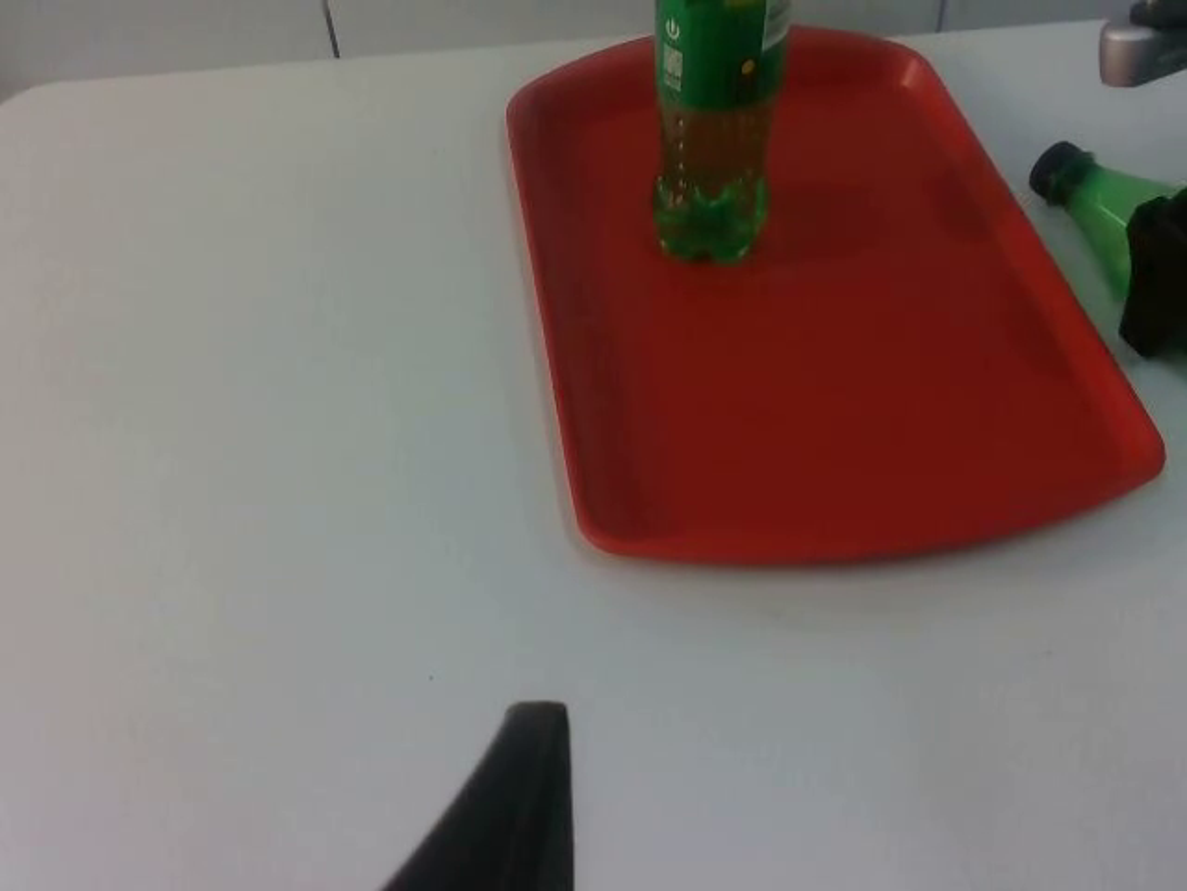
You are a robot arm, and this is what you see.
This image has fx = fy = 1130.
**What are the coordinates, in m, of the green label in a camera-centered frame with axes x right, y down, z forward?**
(0.050, -0.179, 0.488)

